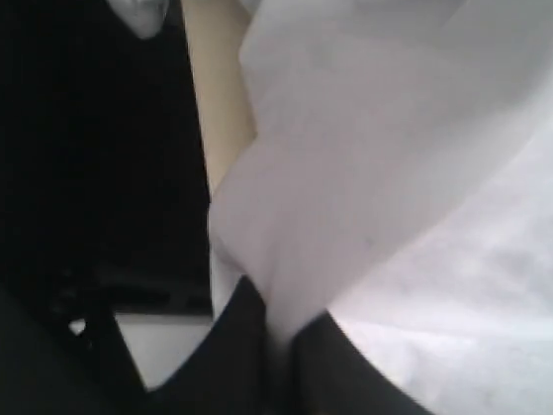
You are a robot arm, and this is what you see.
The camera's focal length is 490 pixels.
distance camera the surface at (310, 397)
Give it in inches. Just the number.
3
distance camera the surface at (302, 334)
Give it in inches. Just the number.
4
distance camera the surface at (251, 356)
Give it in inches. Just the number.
3
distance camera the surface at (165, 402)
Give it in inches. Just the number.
3
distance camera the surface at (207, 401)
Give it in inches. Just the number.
3
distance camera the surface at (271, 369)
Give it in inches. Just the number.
4
